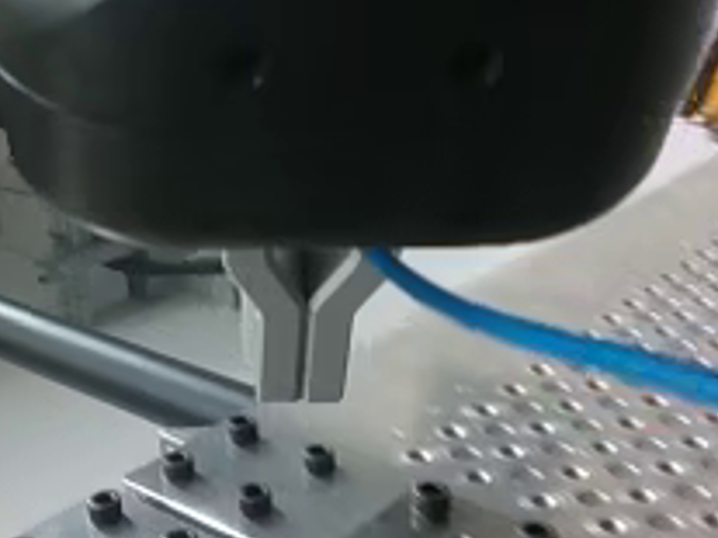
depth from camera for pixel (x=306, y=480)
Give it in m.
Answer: 0.309 m
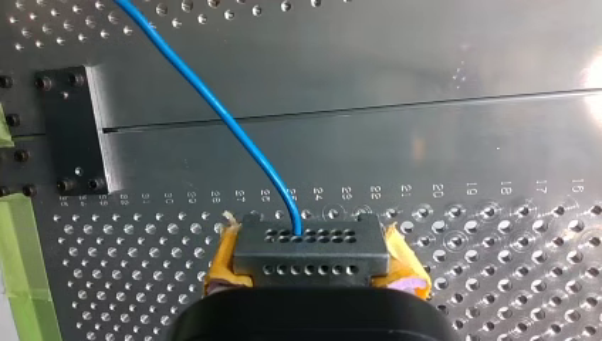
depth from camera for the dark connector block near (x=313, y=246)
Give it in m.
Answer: 0.111 m
